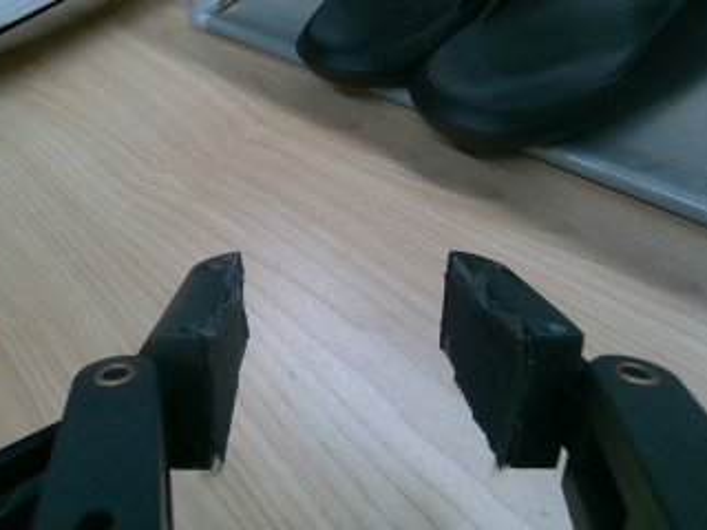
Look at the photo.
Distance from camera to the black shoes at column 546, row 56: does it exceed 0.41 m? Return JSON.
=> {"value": false}
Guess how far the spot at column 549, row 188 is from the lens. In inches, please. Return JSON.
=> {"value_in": 9.2}
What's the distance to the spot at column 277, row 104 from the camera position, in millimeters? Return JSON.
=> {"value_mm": 299}
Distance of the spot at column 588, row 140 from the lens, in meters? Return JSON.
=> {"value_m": 0.240}
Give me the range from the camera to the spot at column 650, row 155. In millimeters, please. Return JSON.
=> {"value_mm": 232}
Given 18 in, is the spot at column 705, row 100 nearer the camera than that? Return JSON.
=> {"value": true}
